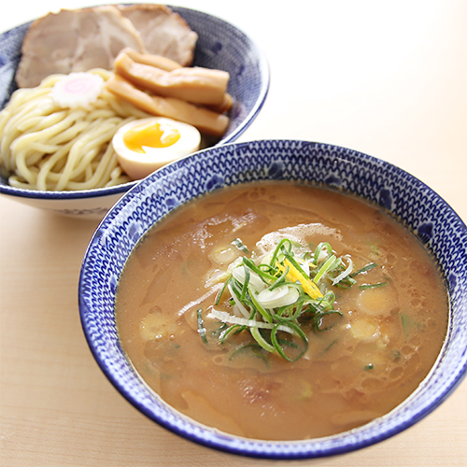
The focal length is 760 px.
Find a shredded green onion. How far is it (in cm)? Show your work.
Pixel: (282, 296)
Endpoints: (200, 333), (372, 262)
Span in pixels = sqrt((372 - 200)^2 + (333 - 262)^2) = 186 px
Real span ≈ 8.2 cm
Distance = focal length * real span / span in pixels = 760 * 8.2 / 186 = 33.5 cm
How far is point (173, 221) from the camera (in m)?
0.374
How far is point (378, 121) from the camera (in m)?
0.503
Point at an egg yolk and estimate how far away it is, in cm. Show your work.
Pixel: (150, 136)
Endpoints: (123, 140), (179, 134)
Span in pixels = sqrt((179 - 123)^2 + (140 - 134)^2) = 56 px
Real span ≈ 3.3 cm
Distance = focal length * real span / span in pixels = 760 * 3.3 / 56 = 44.8 cm
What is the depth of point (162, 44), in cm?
52.0
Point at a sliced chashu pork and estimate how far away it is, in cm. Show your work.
Pixel: (75, 43)
Endpoints: (21, 60), (132, 24)
Span in pixels = sqrt((132 - 21)^2 + (60 - 24)^2) = 117 px
Real span ≈ 7.9 cm
Distance = focal length * real span / span in pixels = 760 * 7.9 / 117 = 51.3 cm
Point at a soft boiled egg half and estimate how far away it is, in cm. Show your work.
Pixel: (153, 144)
Endpoints: (117, 153), (199, 133)
Span in pixels = sqrt((199 - 117)^2 + (153 - 133)^2) = 84 px
Real span ≈ 5.0 cm
Distance = focal length * real span / span in pixels = 760 * 5.0 / 84 = 45.2 cm
